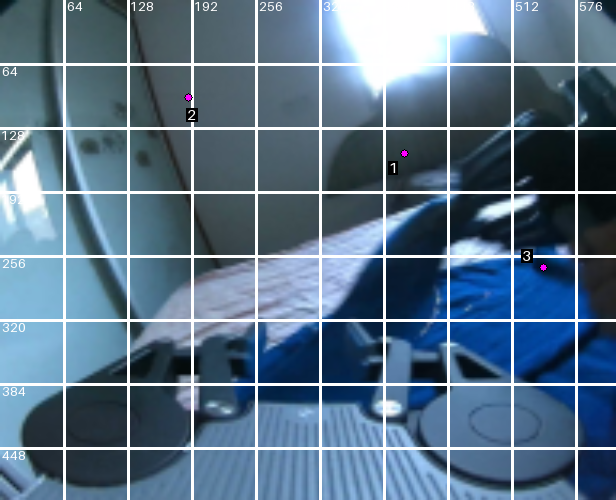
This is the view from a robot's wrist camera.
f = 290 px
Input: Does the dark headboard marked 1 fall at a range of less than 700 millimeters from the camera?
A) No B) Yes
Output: A)
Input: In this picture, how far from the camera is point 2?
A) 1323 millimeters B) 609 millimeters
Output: A)
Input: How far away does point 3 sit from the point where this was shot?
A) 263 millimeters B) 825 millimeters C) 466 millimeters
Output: A)
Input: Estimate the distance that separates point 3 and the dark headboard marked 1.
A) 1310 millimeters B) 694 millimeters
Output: A)
